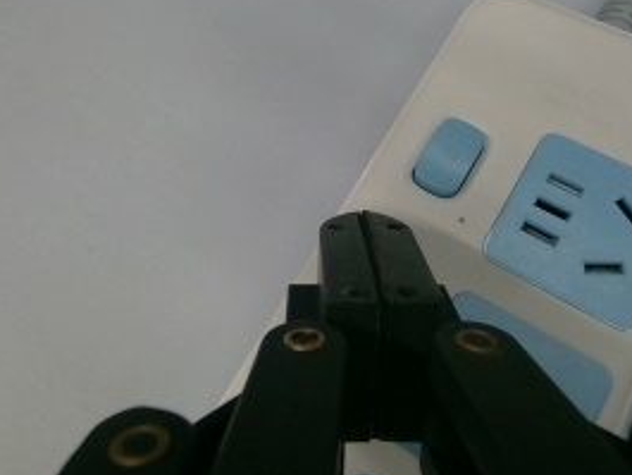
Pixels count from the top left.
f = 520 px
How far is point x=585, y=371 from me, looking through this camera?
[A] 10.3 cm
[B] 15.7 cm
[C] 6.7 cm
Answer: [A]
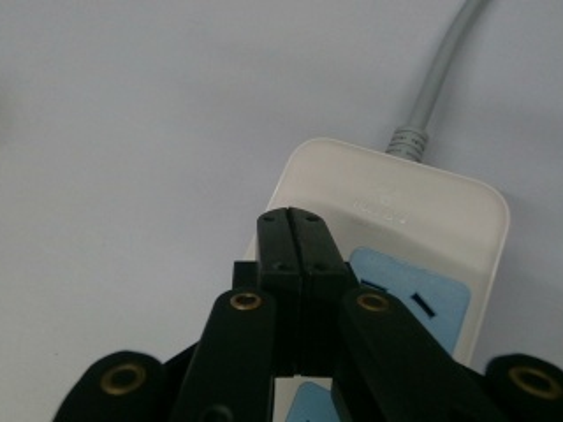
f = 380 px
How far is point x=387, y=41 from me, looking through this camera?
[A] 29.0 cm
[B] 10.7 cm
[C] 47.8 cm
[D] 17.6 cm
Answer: [D]
